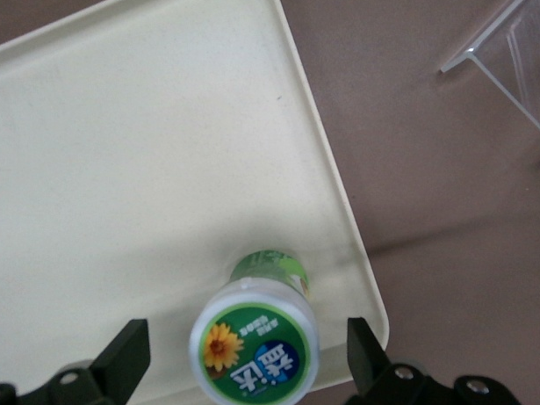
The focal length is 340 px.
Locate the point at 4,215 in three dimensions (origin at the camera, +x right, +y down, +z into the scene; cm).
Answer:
(-18.1, 0.9, 23.0)

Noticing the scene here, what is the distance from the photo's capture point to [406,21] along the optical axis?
0.659 ft

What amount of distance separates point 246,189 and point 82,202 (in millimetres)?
111

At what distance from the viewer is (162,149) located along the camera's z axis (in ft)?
0.71

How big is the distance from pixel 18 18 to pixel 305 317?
25.7 cm

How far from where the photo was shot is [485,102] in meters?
0.20

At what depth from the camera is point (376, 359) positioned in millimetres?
105

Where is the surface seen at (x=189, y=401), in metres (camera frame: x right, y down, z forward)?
(-0.056, 0.138, 0.231)

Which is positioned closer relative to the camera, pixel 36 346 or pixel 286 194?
pixel 286 194

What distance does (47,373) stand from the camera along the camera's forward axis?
0.778 ft

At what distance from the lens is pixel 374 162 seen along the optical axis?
20.9cm

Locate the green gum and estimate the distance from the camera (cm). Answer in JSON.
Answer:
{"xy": [255, 340], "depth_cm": 13.9}

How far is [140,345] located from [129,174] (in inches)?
4.87

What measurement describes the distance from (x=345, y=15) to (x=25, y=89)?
0.689 feet

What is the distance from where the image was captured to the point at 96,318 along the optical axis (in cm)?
23.1

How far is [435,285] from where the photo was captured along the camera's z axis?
212mm

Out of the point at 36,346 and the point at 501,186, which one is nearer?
the point at 501,186
